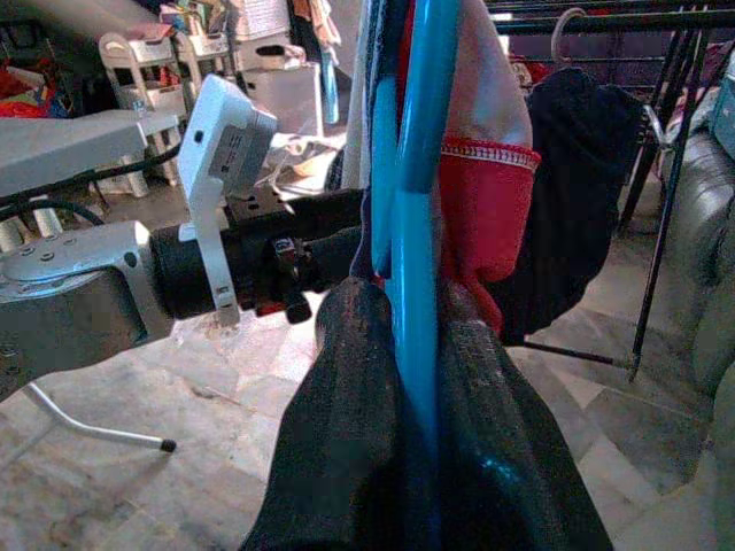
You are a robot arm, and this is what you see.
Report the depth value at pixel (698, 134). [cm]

That's 107.8 centimeters.

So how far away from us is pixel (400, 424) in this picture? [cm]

It's 6.1 centimeters away.

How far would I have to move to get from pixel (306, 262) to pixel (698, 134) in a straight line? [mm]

Estimated: 1221 millimeters.

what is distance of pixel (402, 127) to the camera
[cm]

7.4 centimeters.

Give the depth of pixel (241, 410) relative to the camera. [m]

Around 1.012 meters.

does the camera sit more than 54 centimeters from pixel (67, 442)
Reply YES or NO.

YES

